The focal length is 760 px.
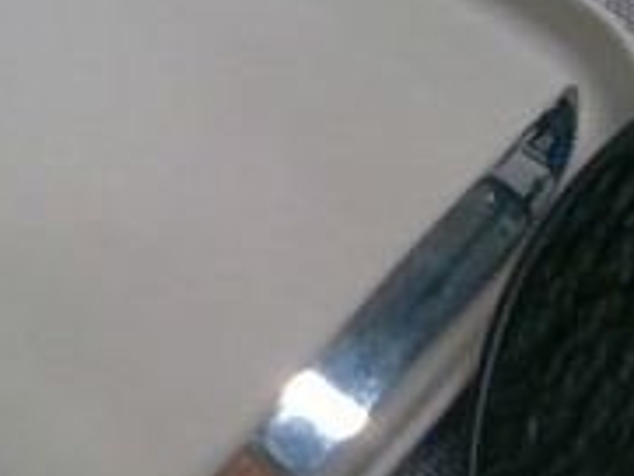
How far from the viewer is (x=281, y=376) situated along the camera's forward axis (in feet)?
0.496

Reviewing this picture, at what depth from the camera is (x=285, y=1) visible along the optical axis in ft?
0.617

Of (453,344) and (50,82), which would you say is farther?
(50,82)

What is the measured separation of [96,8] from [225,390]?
0.328 ft

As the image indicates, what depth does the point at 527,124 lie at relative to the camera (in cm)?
17.7

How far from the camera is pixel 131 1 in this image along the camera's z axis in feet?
0.612

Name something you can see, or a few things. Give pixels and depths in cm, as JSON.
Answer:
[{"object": "wooden-handled steel knife", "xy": [309, 463], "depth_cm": 13.7}]

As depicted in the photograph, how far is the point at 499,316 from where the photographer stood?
0.134 m

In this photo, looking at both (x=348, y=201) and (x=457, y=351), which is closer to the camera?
(x=457, y=351)

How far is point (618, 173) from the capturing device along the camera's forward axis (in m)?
0.148

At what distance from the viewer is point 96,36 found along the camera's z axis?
182 mm

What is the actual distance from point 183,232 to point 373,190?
0.138 ft

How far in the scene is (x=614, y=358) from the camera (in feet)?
0.459

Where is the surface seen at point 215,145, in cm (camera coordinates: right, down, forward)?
(-2.3, -2.1, 17.2)

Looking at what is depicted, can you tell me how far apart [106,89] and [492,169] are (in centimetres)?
8.9

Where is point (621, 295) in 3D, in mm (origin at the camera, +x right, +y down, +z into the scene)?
(54, 11, 144)

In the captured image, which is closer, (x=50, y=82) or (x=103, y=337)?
(x=103, y=337)

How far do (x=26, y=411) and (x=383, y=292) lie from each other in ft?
0.249
